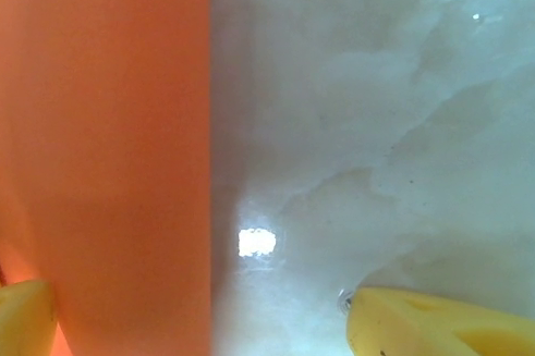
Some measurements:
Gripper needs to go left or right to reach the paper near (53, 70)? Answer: left
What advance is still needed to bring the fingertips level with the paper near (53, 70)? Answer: 1.0 cm
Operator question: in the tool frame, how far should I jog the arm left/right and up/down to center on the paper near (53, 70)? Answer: left 2.9 cm / up 4.9 cm
